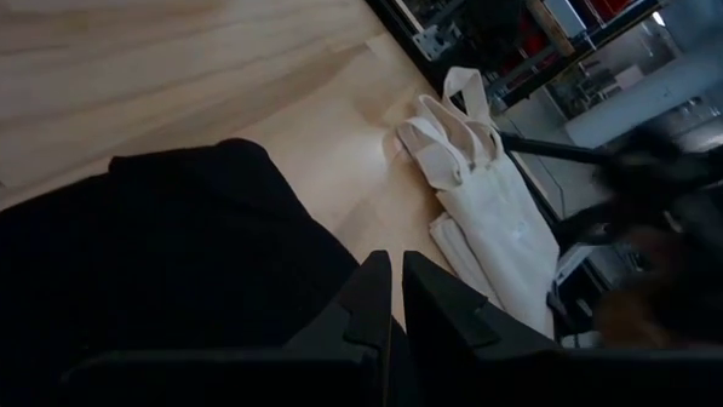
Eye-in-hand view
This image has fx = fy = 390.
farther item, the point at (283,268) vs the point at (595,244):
The point at (595,244)
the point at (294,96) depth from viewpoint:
37.4 cm
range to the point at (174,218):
22.1 cm
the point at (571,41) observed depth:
232.0 cm
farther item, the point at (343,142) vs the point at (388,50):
The point at (388,50)
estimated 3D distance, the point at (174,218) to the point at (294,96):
19.4 cm
